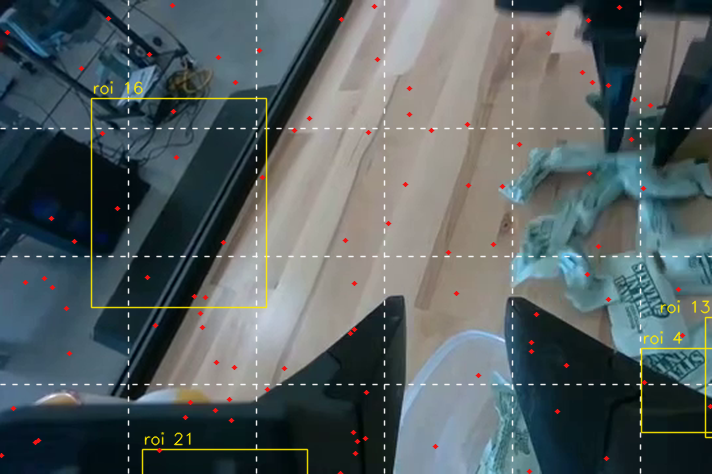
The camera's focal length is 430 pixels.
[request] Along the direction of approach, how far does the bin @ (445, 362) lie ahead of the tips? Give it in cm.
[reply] Approximately 12.0 cm.
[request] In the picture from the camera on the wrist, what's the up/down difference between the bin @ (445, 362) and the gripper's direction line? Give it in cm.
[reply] Down 10.1 cm.
